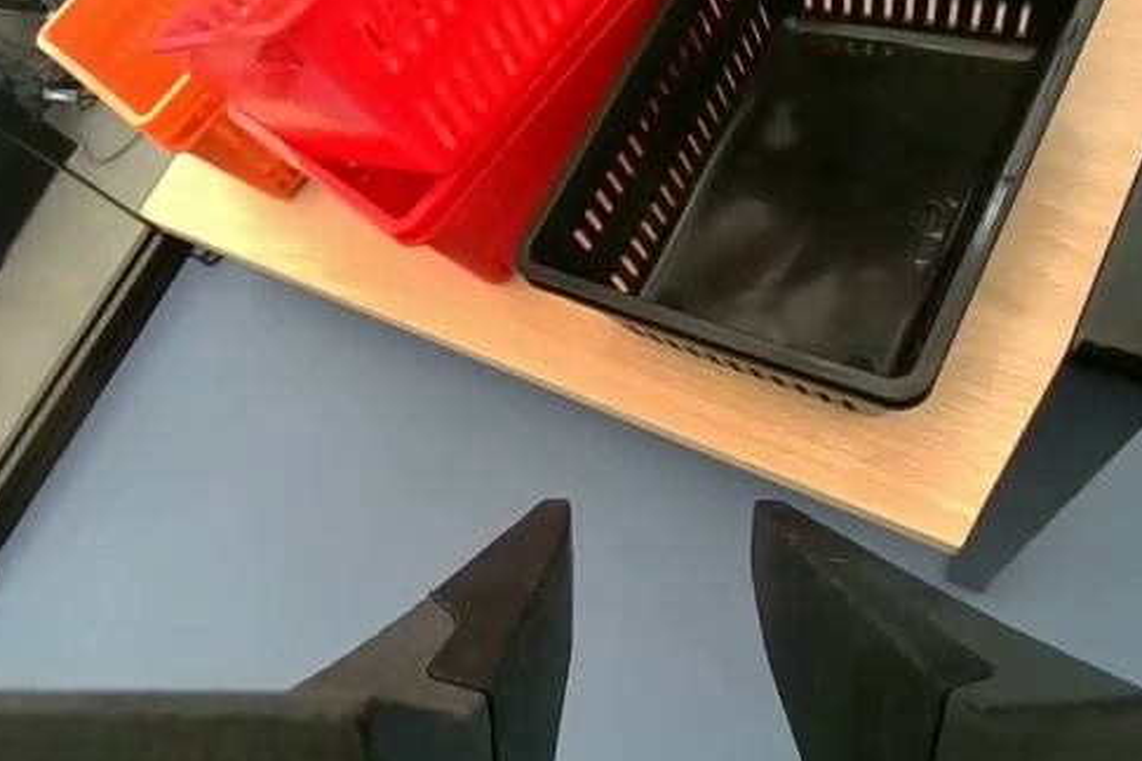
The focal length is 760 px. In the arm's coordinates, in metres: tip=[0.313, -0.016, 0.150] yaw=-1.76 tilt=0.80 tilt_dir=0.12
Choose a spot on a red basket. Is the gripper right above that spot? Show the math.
Red basket: pixel (461, 212)
Where the gripper would land: (767, 651)
Error right in the image ≈ -0.072 m
Error up in the image ≈ 0.122 m
Image right, in the arm's axes = (cos(yaw), sin(yaw)) = (cos(-1.76), sin(-1.76)) = (-0.188, -0.982)
Image up, in the arm's axes = (-sin(yaw), cos(yaw)) = (0.982, -0.188)
Move = error right × image right + error up × image up = -0.072 × (-0.188, -0.982) + 0.122 × (0.982, -0.188) = (0.133, 0.048) m
New position = tip + move = (0.313, -0.016) + (0.133, 0.048) = (0.446, 0.032) m
Distance to move = √(0.133² + 0.048²) = 0.141 m
Lined up (within 0.02 m)? 0.141 ≥ 0.02, so no
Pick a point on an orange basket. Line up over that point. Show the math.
Orange basket: pixel (97, 38)
Where the gripper would land: (767, 651)
Error right in the image ≈ -0.250 m
Error up in the image ≈ 0.247 m
Image right, in the arm's axes = (cos(yaw), sin(yaw)) = (cos(-1.76), sin(-1.76)) = (-0.188, -0.982)
Image up, in the arm's axes = (-sin(yaw), cos(yaw)) = (0.982, -0.188)
Move = error right × image right + error up × image up = -0.250 × (-0.188, -0.982) + 0.247 × (0.982, -0.188) = (0.290, 0.199) m
New position = tip + move = (0.313, -0.016) + (0.290, 0.199) = (0.603, 0.183) m
Distance to move = √(0.290² + 0.199²) = 0.352 m
Lined up already (within 0.02 m)? 0.352 ≥ 0.02, so no
